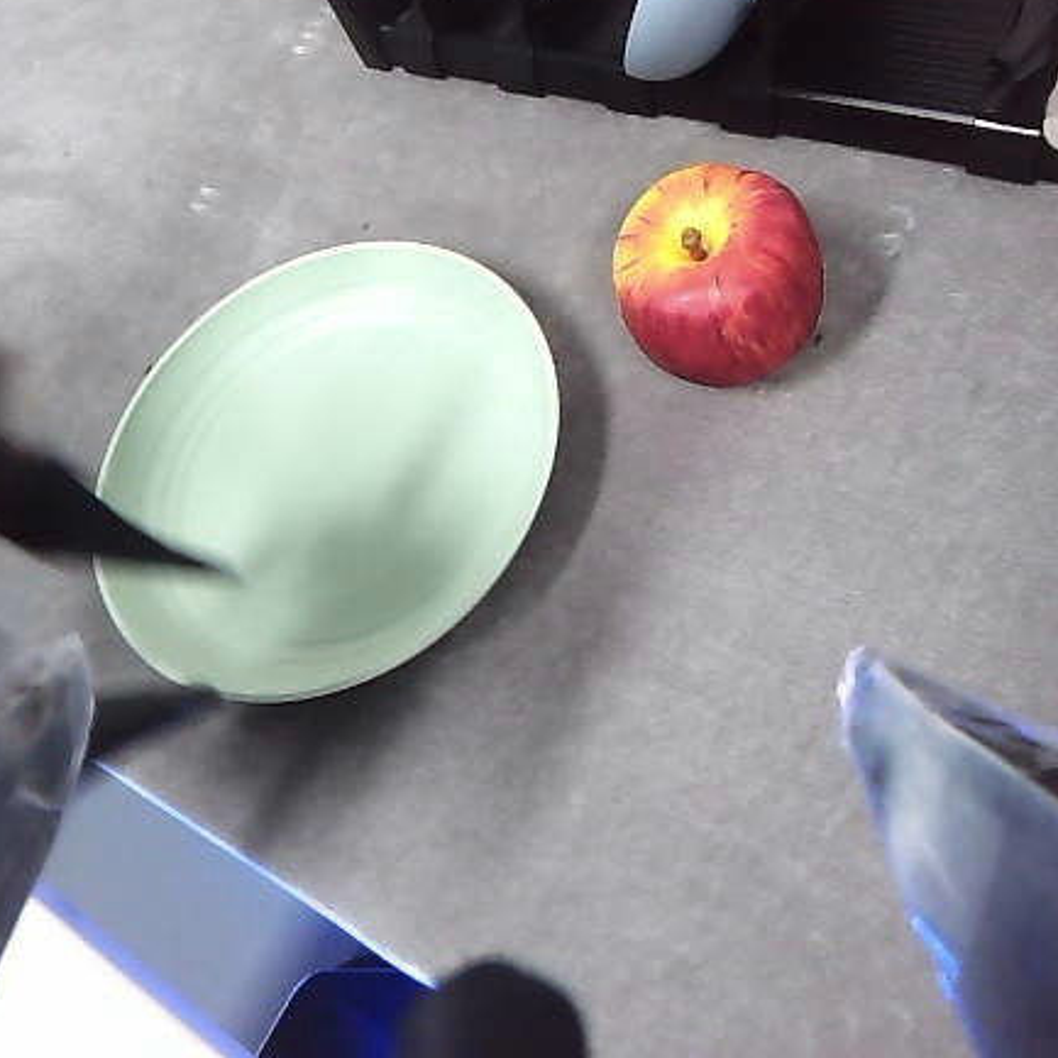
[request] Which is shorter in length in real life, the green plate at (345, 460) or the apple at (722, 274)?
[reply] apple
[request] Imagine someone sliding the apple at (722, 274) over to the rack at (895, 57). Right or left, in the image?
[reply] right
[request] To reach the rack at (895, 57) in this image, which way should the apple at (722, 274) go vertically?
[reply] up
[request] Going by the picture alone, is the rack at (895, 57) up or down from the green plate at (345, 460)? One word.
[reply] up
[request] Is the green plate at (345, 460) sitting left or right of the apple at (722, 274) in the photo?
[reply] left
